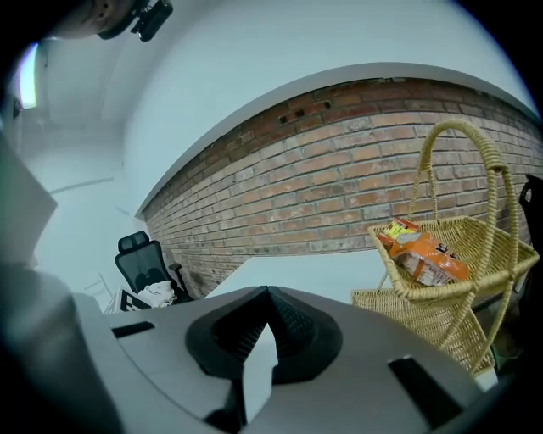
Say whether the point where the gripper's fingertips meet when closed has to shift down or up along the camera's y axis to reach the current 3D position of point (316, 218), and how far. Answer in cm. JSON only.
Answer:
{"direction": "up", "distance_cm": 7.1}

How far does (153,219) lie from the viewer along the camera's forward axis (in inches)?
52.10

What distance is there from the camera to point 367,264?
392mm

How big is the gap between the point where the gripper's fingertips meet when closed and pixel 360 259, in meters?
0.49

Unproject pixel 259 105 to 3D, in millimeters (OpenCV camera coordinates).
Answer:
(-42, -462, 404)

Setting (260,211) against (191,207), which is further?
(191,207)

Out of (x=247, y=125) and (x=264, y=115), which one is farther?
(x=247, y=125)

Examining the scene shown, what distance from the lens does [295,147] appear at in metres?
0.49

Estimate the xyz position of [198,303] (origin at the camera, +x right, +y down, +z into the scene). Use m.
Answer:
(-0.046, 0.052, 0.068)

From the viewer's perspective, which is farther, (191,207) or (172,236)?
(172,236)

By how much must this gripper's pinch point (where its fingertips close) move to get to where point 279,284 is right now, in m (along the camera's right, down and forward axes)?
(0.043, 0.176, 0.342)

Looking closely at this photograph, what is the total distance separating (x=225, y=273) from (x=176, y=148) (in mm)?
894

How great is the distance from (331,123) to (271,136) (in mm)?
256

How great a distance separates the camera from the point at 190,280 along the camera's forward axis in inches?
49.47

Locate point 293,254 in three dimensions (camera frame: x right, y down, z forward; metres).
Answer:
(0.120, 0.161, 0.625)

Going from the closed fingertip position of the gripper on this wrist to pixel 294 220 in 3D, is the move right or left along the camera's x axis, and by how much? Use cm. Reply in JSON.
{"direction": "right", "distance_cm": 12.1}

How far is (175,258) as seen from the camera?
1.28 metres

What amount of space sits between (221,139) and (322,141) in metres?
0.53

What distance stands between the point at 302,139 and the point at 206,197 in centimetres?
65.0

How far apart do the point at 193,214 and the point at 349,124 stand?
1.08 m

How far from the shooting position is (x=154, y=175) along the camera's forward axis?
780 mm

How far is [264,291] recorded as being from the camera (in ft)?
0.33

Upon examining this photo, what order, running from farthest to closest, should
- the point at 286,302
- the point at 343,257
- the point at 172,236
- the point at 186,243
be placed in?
1. the point at 172,236
2. the point at 186,243
3. the point at 343,257
4. the point at 286,302

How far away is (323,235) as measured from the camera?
540mm

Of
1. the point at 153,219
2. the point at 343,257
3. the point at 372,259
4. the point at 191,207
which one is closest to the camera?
the point at 372,259

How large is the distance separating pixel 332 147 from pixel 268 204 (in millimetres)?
370

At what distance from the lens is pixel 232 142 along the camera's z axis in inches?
23.48
